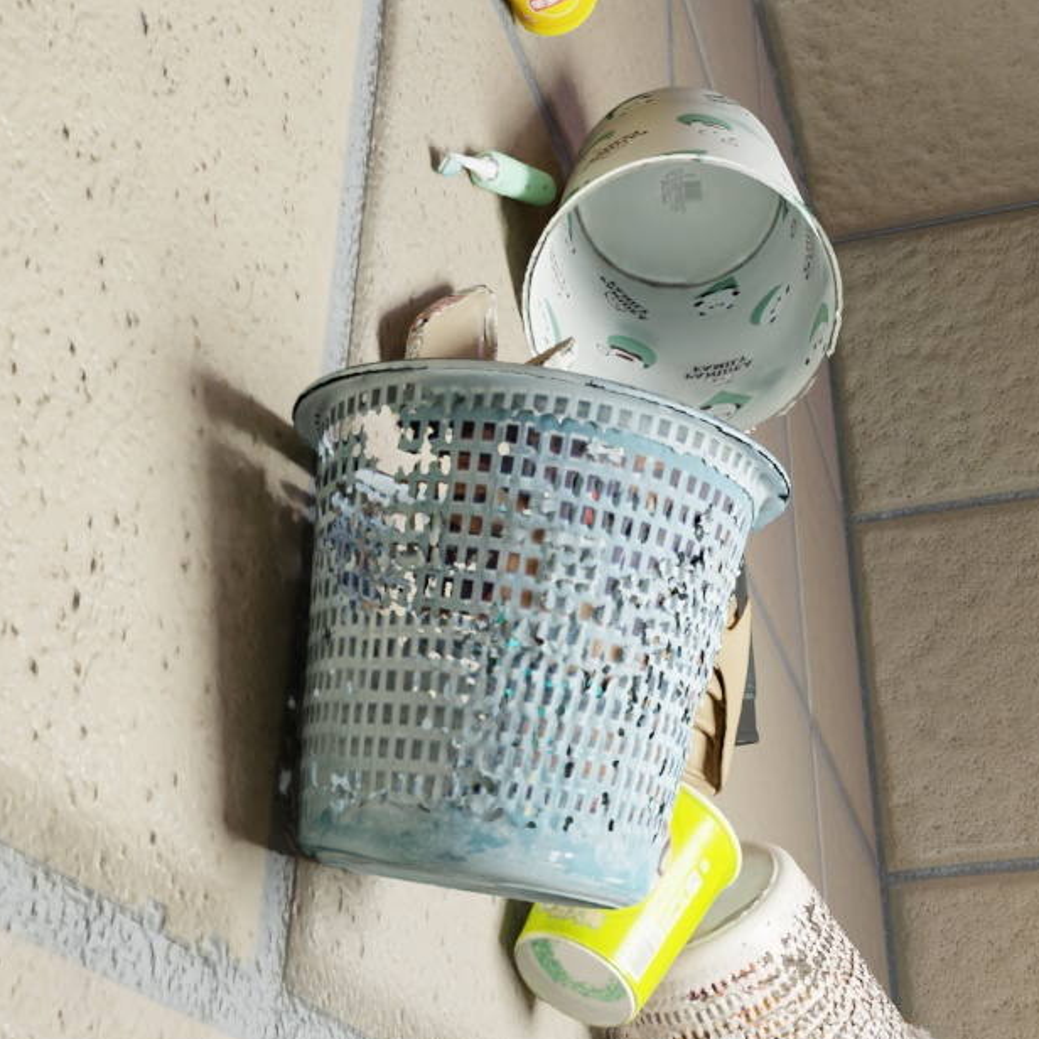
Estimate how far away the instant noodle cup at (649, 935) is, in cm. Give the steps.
Edge pixels: (704, 794), (551, 1007)
Actual size parallel to the image plane ≈ 15.6 cm
Size in the image = √((704 − 551)² + (1007 − 794)²) = 262 px
Focal length ≈ 1550 px
Distance from the camera = focal length × actual size ÷ size in the image = 1550 × 15.6 ÷ 262 = 92.3 cm
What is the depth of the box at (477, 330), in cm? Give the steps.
Edge pixels: (406, 334), (572, 343)
Actual size parallel to the image plane ≈ 9.7 cm
Size in the image = √((572 − 406)² + (343 − 334)²) = 166 px
Distance from the camera = focal length × actual size ÷ size in the image = 1550 × 9.7 ÷ 166 = 90.6 cm
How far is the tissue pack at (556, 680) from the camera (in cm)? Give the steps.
Edge pixels: (549, 609), (549, 754)
Actual size parallel to the image plane ≈ 9.1 cm
Size in the image = 754 − 609 = 145 px
Distance from the camera = focal length × actual size ÷ size in the image = 1550 × 9.1 ÷ 145 = 97.3 cm
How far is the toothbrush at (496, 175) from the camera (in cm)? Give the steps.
Edge pixels: (440, 155), (557, 198)
Actual size parallel to the image plane ≈ 8.6 cm
Size in the image = √((557 − 440)² + (198 − 155)²) = 125 px
Distance from the camera = focal length × actual size ÷ size in the image = 1550 × 8.6 ÷ 125 = 106.6 cm
